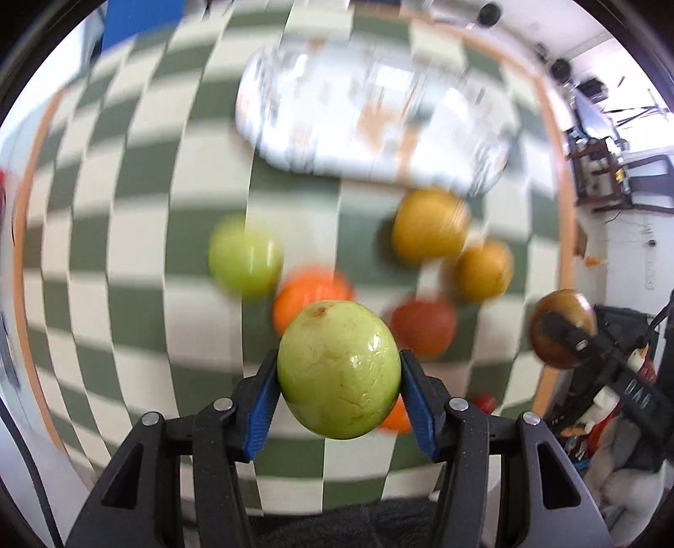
Any idea how far the reddish-brown fruit at pixel column 423, row 324 is from the surface at column 396, row 165? Reply in plain English.
Close to 0.144 meters.
Tell me the distance from the camera to the reddish-brown fruit at pixel column 423, row 324. Reply in plain English.
Around 0.198 meters.
Of the patterned oval tray at pixel column 379, row 122 and the green fruit at pixel column 339, row 368, which has the smaller depth? Reply in plain English.
Going with the green fruit.
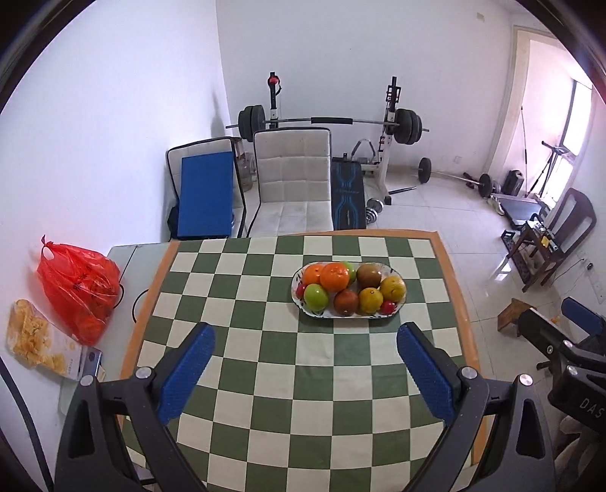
Any idea how far the white chair at pixel column 292, row 182 is from the surface at column 288, row 399? Reply in plain English.
Close to 1.070 meters.
Tell me the distance from the camera to the oval patterned plate at pixel column 297, row 299. Reply in plain English.
Around 0.523 meters.
Of the surface at column 257, row 273 and the white chair at pixel column 292, row 182, which has the smaller depth? Reply in plain English.
Going with the surface at column 257, row 273.
